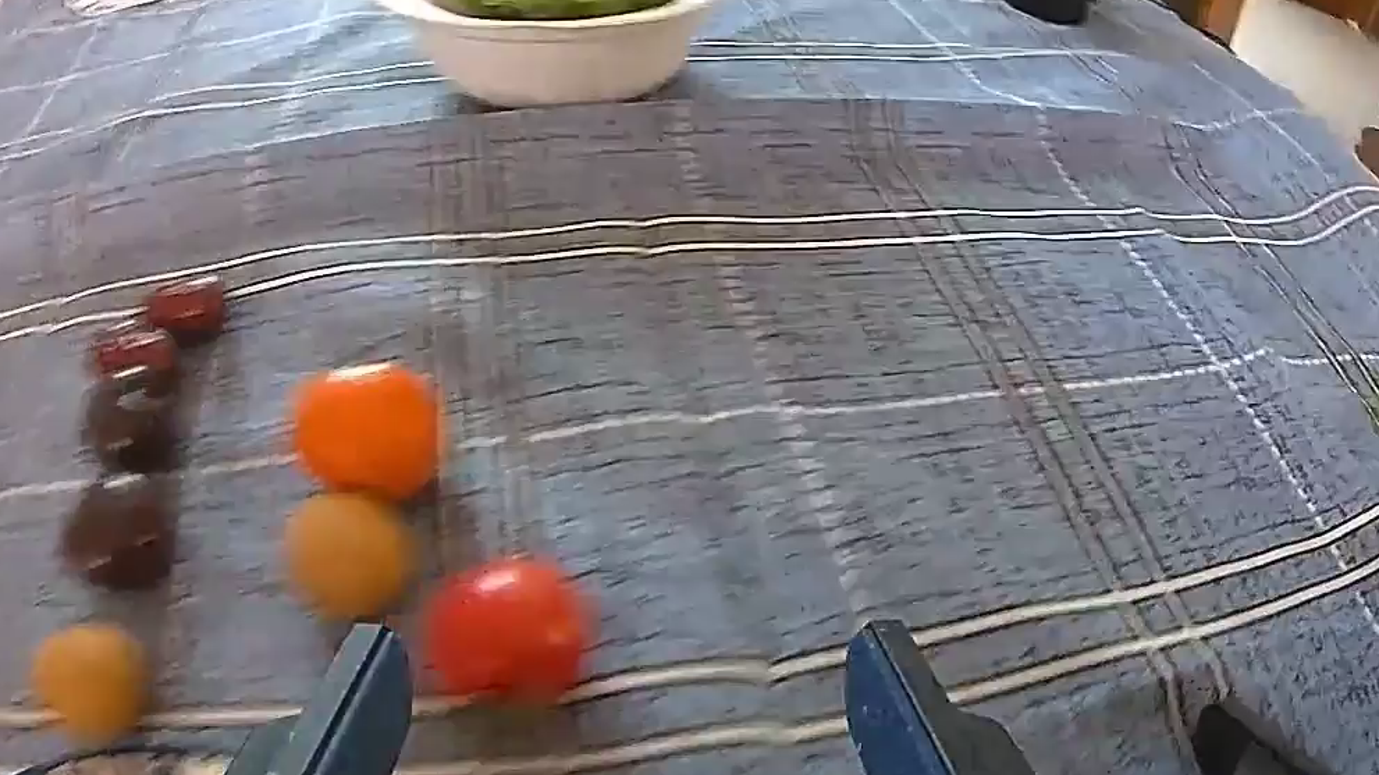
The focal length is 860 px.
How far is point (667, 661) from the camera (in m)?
0.19
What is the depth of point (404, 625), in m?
0.20
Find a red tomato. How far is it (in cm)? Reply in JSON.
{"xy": [509, 626], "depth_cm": 17.8}
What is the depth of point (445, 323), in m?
0.27
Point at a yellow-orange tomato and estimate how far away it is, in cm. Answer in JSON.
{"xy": [349, 554], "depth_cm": 20.1}
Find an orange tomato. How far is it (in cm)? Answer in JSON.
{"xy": [366, 429], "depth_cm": 21.4}
